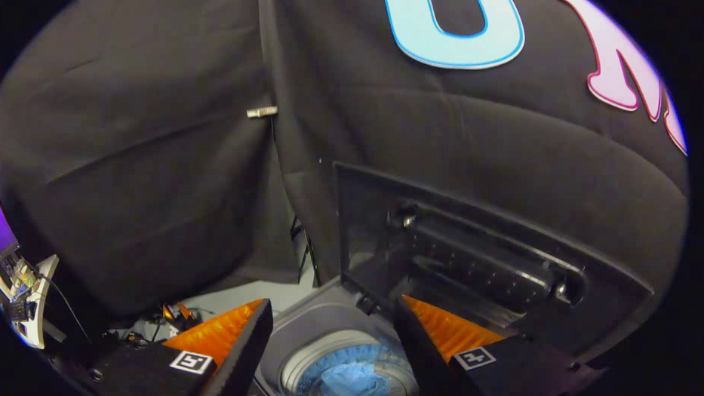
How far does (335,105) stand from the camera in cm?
64.1

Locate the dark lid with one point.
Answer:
(487, 261)

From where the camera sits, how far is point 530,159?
1.174 feet

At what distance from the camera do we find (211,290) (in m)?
0.925

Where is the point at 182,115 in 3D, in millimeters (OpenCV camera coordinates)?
(-501, -289, 574)

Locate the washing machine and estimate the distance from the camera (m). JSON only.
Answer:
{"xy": [297, 329], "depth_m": 0.310}

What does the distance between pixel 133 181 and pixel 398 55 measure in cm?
82.6

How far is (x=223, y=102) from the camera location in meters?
0.645

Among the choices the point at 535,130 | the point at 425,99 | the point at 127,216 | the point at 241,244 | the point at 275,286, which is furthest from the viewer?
the point at 275,286

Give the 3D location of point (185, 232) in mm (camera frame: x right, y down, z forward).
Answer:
(-581, 137, 716)

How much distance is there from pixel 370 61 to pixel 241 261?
943 mm

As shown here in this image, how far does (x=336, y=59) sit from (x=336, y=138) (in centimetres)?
26.0

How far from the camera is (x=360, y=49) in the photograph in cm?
49.5

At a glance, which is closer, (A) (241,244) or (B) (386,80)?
(B) (386,80)

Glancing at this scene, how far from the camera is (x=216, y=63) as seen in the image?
575 mm

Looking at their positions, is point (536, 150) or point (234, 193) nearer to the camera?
point (536, 150)

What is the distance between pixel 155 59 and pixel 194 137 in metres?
0.339

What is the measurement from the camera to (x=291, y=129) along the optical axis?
0.761 m

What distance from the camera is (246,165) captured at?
77.4cm
